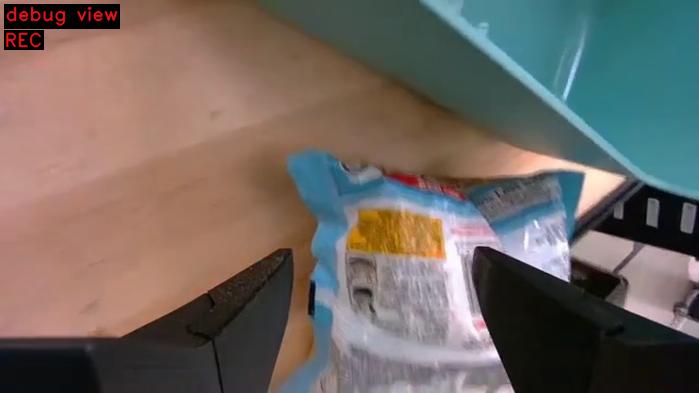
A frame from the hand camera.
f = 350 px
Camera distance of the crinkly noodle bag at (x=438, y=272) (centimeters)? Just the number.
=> 12.1
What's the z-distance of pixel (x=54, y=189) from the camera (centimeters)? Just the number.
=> 9.7
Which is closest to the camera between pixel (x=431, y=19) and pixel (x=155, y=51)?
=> pixel (x=431, y=19)
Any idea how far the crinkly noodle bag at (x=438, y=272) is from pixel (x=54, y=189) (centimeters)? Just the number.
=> 11.8
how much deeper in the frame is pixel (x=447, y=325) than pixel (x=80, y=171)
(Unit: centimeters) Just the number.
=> 2.2
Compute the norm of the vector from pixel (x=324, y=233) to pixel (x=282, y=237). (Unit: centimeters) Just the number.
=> 2.6
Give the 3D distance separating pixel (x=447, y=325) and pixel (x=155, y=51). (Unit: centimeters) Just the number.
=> 12.6
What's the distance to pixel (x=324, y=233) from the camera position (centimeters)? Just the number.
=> 11.9
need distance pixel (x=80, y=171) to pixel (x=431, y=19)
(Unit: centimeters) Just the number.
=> 10.1
